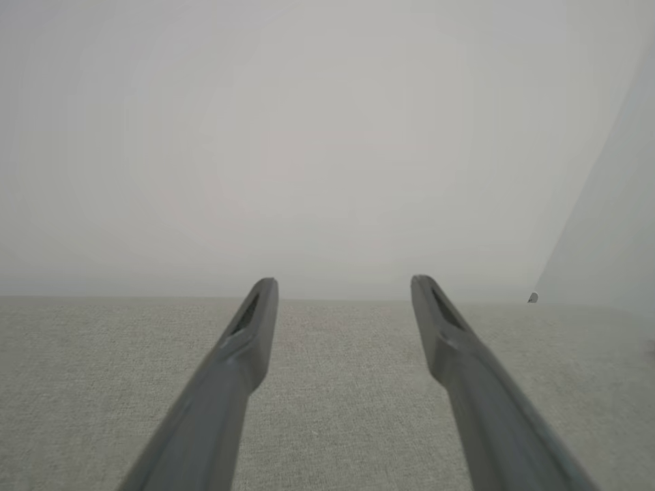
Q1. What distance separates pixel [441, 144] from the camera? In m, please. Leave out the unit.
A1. 0.515

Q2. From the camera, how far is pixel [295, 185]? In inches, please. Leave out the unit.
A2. 19.1

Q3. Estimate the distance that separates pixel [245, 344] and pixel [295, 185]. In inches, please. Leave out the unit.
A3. 16.6

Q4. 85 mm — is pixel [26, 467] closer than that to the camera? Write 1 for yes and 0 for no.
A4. 0

